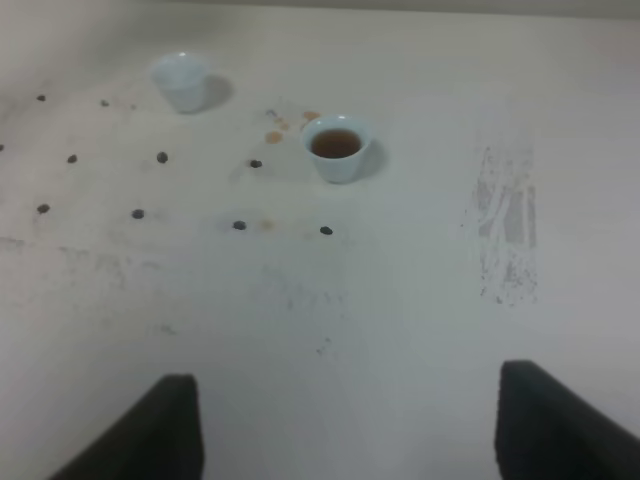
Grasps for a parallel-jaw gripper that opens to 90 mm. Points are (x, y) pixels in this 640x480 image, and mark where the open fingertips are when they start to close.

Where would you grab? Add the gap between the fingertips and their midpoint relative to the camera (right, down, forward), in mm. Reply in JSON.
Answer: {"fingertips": [[145, 104], [224, 85]], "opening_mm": 79, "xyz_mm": [-137, -146, 608]}

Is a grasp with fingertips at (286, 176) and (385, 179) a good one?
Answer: Yes

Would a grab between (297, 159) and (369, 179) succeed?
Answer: Yes

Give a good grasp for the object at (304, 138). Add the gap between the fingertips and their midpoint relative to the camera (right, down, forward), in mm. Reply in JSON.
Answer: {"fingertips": [[291, 165], [384, 158]], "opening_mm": 80, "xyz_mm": [13, -68, 523]}

